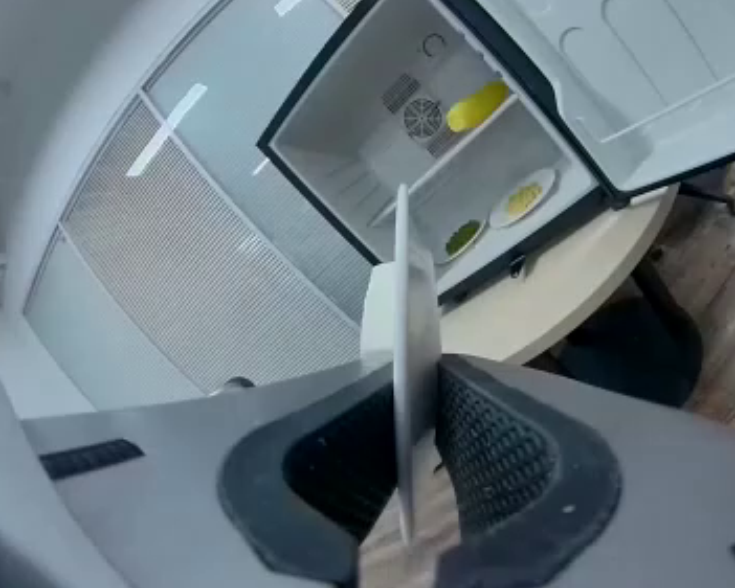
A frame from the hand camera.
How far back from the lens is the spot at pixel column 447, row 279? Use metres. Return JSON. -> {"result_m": 0.582}
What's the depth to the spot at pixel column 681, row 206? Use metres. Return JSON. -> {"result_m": 0.954}
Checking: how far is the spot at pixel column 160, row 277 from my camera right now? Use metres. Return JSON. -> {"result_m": 1.863}
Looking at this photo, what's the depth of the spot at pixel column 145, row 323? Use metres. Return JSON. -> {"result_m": 2.005}
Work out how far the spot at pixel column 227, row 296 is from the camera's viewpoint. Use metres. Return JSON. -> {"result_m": 1.843}
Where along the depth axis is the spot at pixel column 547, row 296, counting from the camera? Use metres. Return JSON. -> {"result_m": 0.395}
